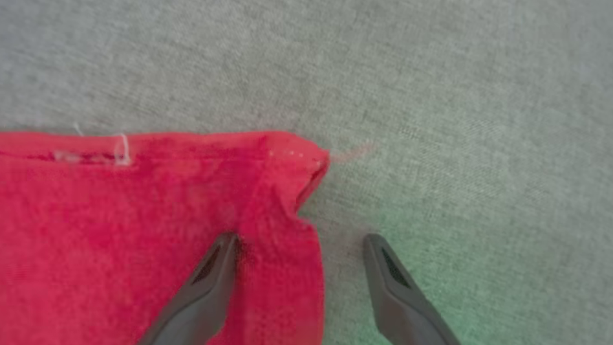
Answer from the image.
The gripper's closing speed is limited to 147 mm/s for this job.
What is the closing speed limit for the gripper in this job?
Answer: The closing speed limit is 147 mm/s.
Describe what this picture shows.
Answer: A close, slightly blurry view shows a piece of red fabric with a folded corner lying on a grey surface, with the dark tips of a gripper at the bottom edge.
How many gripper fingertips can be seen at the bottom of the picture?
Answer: Two gripper fingertips can be seen.
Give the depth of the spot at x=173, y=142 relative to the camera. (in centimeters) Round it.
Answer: 11 centimeters.
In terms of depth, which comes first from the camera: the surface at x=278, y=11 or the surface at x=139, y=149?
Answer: The surface at x=139, y=149.
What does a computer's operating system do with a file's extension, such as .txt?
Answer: It often uses the extension to decide which program should open the file.
